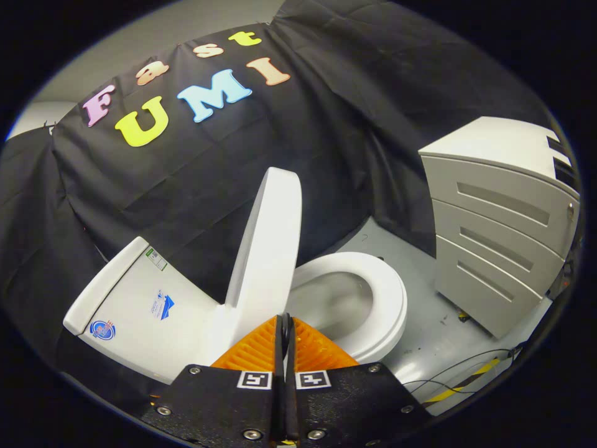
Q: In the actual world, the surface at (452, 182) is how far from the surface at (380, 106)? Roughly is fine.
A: Approximately 73 centimeters.
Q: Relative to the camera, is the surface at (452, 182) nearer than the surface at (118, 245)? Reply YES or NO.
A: YES.
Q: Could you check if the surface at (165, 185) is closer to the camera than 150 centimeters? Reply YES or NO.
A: YES.
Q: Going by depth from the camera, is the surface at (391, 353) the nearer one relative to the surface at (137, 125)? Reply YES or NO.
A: YES.
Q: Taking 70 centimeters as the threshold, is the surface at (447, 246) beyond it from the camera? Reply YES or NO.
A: NO.
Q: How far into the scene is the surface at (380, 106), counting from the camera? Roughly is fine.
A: Approximately 75 centimeters.
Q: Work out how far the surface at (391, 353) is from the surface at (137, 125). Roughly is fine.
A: Approximately 165 centimeters.
